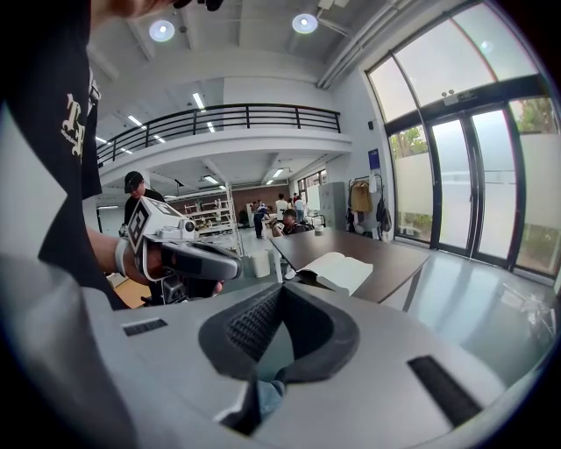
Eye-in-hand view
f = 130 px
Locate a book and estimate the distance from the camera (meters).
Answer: x=338, y=270, 0.6 m
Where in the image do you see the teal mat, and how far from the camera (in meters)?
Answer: This photo doesn't show any teal mat.
